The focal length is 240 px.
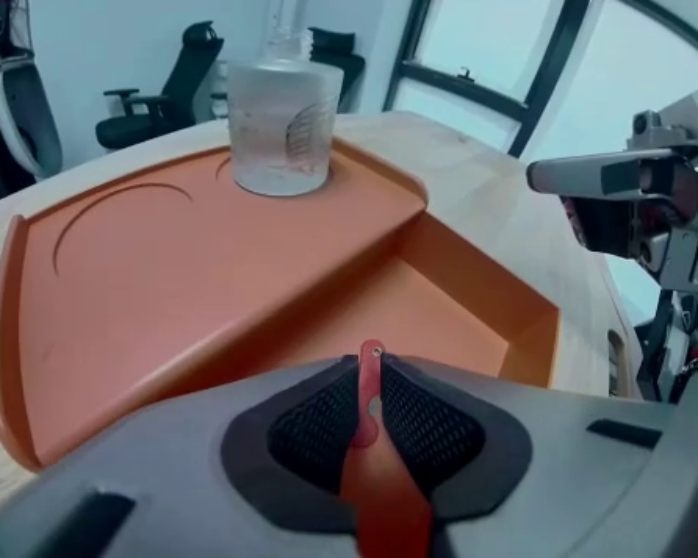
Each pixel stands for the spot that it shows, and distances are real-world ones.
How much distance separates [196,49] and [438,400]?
1904 mm

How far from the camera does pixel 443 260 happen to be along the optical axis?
0.578ft

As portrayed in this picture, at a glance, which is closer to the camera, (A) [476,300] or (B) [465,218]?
(A) [476,300]

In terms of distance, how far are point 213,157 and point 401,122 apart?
0.640m

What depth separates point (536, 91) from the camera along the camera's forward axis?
746 mm

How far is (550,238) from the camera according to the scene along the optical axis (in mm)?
314

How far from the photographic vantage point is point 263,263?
10.3 centimetres

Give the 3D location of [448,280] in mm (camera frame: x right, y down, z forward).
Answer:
(80, 3, 184)

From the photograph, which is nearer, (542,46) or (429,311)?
(429,311)

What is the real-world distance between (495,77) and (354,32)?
0.879 metres

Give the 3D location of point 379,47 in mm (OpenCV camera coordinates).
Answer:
(155, -1306, 955)

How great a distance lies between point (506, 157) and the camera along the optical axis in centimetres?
61.4

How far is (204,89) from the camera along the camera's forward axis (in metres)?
1.266

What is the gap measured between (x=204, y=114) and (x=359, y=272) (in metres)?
2.075

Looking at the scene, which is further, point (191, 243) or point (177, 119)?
point (177, 119)

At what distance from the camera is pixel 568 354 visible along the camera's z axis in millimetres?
176

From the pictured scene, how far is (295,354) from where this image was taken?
14.4 centimetres
